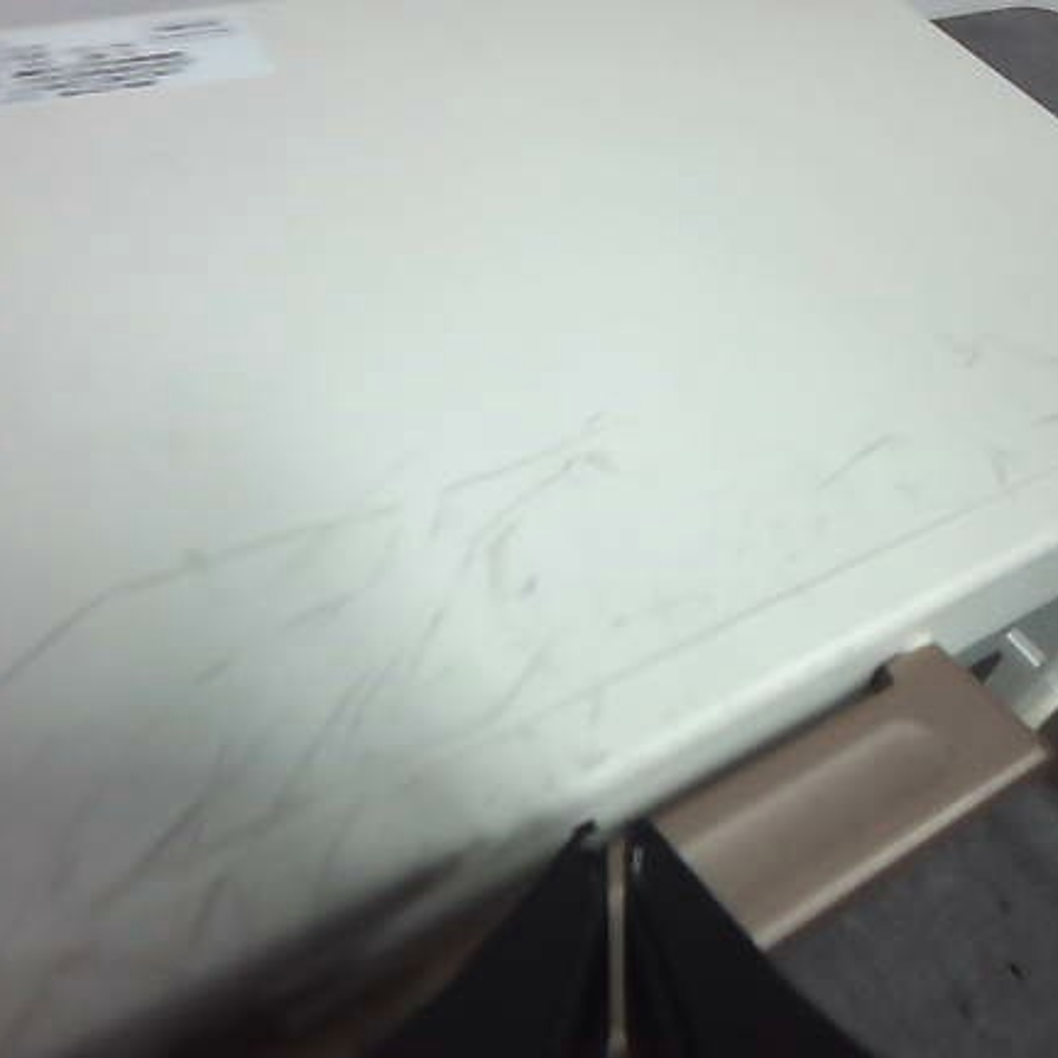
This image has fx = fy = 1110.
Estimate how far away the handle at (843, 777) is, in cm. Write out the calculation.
Actual span ≈ 2.3 cm
Opposite edges: (810, 727), (897, 858)
Span in pixels = √((897 − 810)² + (858 − 727)²) = 157 px
Depth = focal length × actual span ÷ span in pixels = 1110 × 2.3 ÷ 157 = 16.3 cm
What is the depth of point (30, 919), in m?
0.123
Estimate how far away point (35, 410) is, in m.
0.169
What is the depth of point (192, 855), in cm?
13.1
